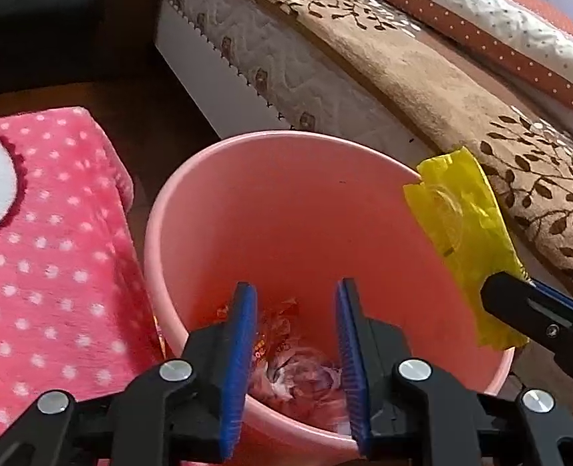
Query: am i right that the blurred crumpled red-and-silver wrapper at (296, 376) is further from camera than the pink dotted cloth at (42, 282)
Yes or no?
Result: Yes.
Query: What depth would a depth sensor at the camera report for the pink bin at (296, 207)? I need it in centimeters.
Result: About 32.0 cm.
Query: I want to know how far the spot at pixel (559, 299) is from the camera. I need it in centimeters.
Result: About 13.7 cm.
